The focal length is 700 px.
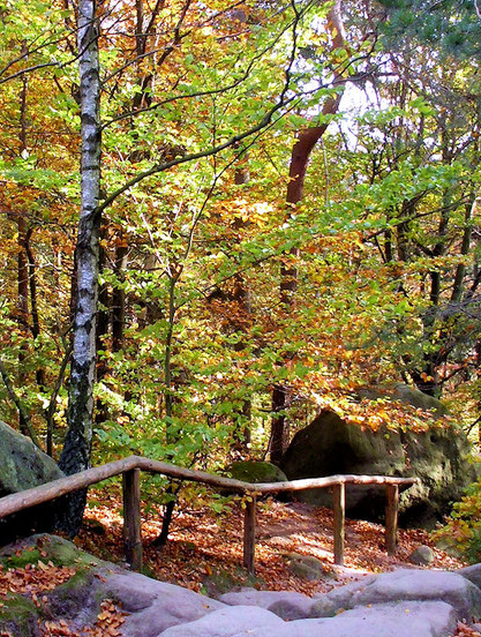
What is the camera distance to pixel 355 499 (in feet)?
40.4

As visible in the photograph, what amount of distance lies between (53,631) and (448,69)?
776 centimetres

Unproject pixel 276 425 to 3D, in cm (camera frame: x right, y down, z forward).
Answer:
(63, 196, 1357)

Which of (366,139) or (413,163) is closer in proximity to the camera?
(413,163)

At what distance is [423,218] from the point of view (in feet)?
54.6

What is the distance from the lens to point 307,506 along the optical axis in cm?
1216

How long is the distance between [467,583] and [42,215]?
6.73 m

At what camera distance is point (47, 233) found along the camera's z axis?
10.8 metres

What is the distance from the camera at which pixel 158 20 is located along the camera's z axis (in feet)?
26.5

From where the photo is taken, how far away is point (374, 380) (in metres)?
12.0

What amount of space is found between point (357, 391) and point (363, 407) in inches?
125

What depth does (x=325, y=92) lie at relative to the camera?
22.0 feet

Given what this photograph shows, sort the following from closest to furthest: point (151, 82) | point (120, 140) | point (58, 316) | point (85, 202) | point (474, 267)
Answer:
point (85, 202), point (120, 140), point (151, 82), point (58, 316), point (474, 267)

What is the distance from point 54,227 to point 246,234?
11.7 ft

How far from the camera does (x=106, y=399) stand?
7422 millimetres

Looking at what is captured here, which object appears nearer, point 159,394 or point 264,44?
point 264,44

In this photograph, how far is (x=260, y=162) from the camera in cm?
869

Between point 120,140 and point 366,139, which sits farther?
point 366,139

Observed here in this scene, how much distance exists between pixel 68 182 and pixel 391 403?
5.61m

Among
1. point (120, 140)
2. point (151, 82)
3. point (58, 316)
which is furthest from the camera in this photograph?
point (58, 316)

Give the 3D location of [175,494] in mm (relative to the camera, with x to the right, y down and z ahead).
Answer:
(-717, 1874, 7732)

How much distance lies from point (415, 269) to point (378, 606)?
8133 millimetres

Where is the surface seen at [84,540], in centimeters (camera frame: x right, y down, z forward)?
(-155, 217, 702)
